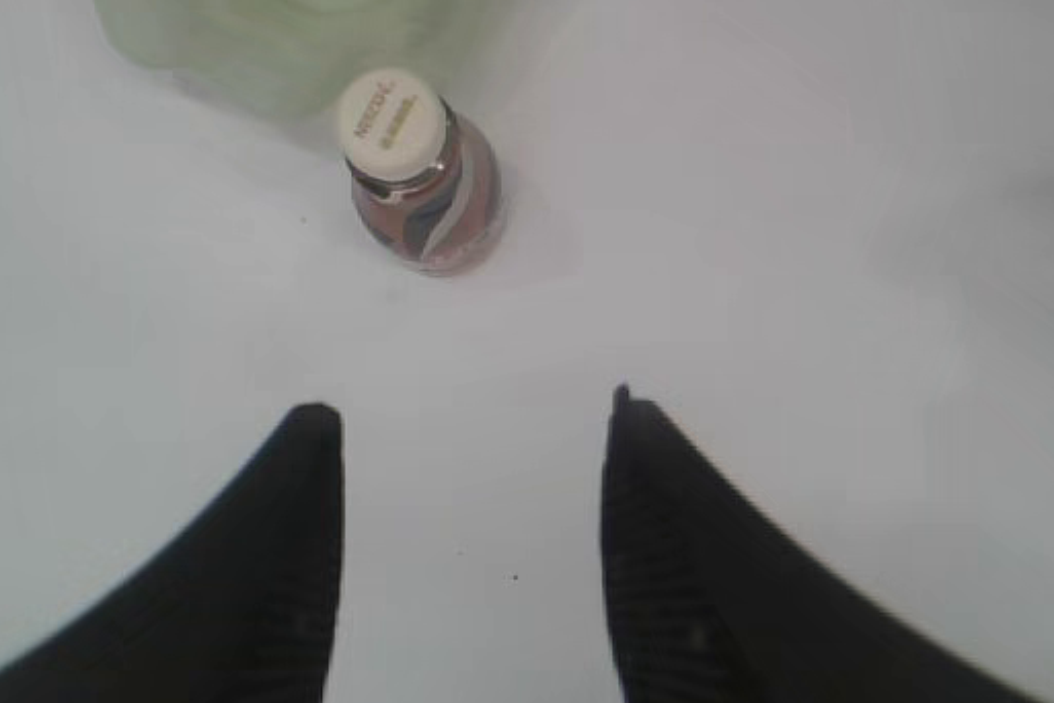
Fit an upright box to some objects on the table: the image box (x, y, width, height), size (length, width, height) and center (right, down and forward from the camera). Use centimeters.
- small glass jar: [337, 68, 166, 207]; [4.6, 4.4, 16.6]; [-3.2, -5.4, 36.5] cm

